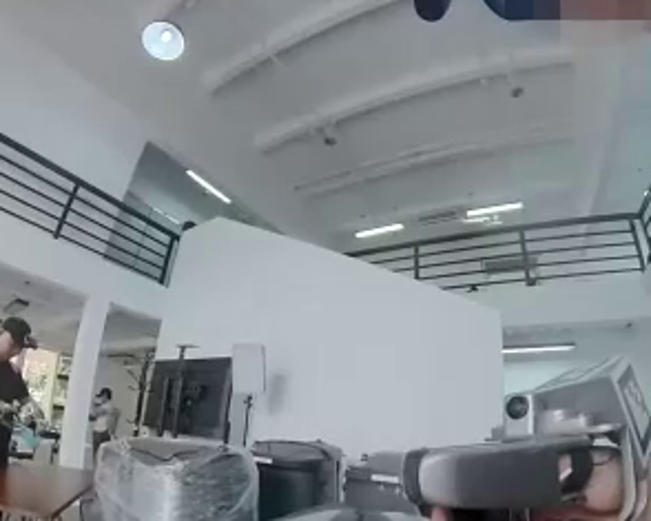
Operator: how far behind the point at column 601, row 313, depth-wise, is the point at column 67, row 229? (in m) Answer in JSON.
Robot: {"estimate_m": 0.77}
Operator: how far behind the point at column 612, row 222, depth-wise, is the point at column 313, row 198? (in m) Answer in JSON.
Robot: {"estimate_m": 4.10}
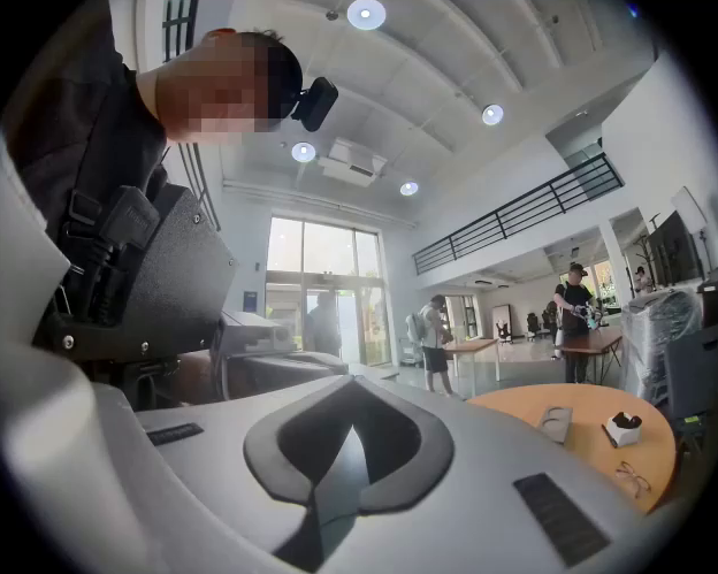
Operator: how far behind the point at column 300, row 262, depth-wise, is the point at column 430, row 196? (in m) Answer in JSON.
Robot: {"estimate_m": 0.92}
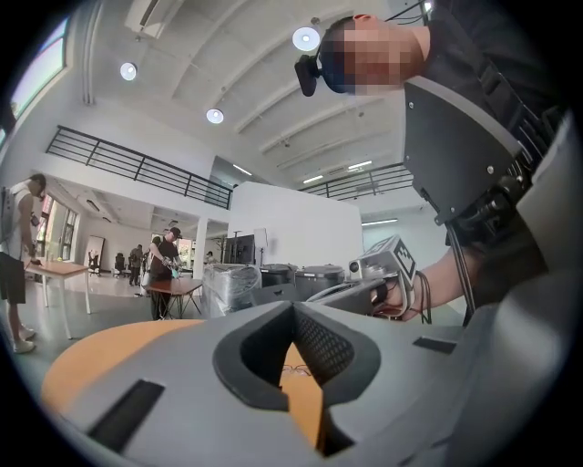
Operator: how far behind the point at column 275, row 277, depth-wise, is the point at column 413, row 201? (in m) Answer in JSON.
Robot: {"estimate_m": 0.95}
